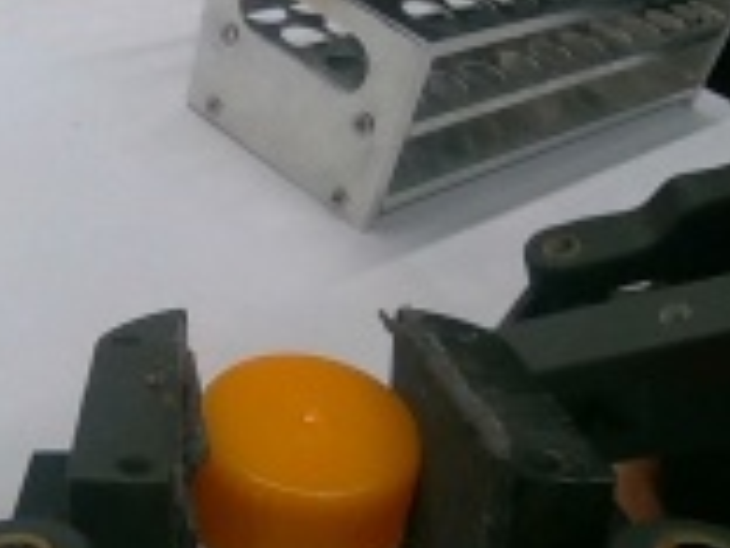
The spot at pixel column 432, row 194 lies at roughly 40.2 centimeters from the camera.
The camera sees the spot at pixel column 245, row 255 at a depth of 34.5 centimeters.
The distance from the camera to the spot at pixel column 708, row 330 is 12.8 centimeters.
